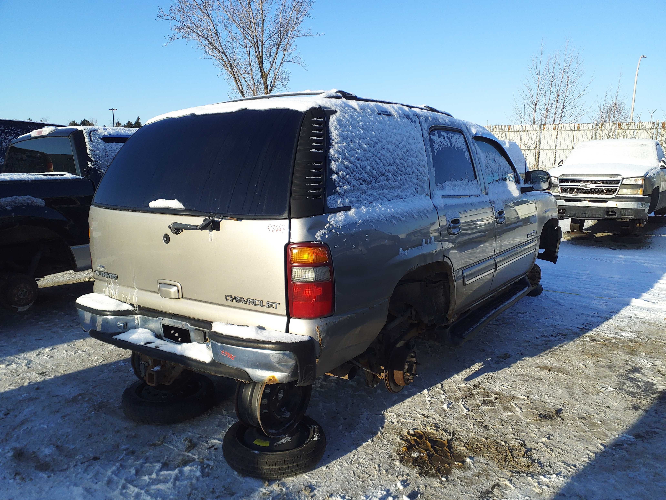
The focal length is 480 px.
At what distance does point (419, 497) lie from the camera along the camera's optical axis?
246cm

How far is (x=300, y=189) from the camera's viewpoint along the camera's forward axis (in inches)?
92.8

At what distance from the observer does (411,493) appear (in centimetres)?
248

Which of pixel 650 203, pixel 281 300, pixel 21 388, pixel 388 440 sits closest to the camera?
pixel 281 300

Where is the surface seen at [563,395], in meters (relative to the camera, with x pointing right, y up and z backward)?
(1.73, -1.09, -3.59)

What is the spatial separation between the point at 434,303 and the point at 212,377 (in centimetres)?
186

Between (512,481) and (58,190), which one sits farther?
(58,190)

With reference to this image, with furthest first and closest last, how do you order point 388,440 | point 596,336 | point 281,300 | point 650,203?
1. point 650,203
2. point 596,336
3. point 388,440
4. point 281,300

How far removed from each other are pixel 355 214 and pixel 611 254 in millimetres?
7906

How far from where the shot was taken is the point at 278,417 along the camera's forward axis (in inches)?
106

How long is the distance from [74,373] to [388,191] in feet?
9.60

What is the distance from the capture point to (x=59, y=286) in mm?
6566

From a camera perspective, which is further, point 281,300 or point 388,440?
point 388,440

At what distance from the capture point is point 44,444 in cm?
288

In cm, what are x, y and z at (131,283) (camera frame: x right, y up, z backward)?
(-122, -21, -291)

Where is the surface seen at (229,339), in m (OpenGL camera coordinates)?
(-0.51, -0.44, -2.35)

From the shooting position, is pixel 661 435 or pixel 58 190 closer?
pixel 661 435

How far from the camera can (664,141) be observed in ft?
70.2

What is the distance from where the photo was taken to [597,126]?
79.5ft

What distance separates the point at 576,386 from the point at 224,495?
9.11 ft

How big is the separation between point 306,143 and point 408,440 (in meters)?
1.89

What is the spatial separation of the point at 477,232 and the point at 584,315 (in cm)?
252

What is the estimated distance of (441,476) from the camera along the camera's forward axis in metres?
2.62
